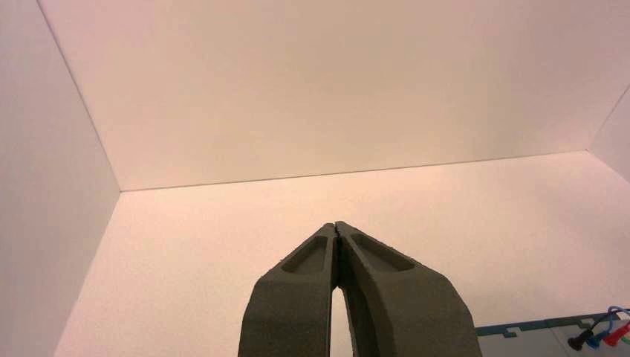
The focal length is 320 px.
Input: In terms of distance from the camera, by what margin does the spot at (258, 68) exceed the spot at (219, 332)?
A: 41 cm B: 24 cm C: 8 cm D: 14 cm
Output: C
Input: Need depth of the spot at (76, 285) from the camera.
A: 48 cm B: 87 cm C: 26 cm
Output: A
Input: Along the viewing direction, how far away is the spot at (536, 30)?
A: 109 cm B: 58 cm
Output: B
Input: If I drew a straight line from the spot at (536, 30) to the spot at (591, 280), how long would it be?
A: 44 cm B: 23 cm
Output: A
